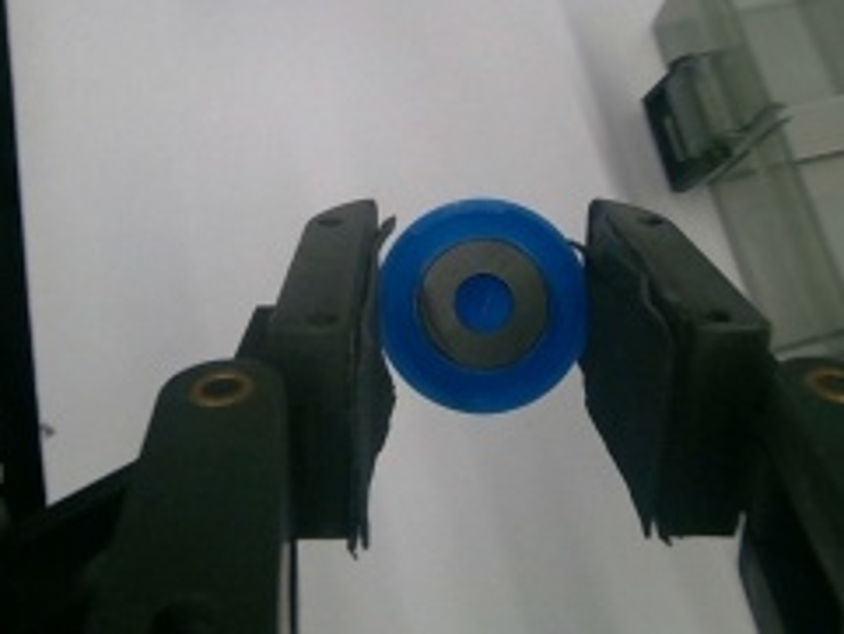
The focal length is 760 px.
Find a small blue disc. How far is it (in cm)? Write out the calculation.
Pixel: (481, 271)
Opposite edges: (483, 201), (483, 411)
Span in pixels = 411 − 201 = 210 px
Real span ≈ 2.4 cm
Depth = focal length × real span ÷ span in pixels = 760 × 2.4 ÷ 210 = 8.7 cm
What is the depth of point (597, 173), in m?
0.200
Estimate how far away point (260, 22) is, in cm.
20.9
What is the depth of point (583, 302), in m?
0.088
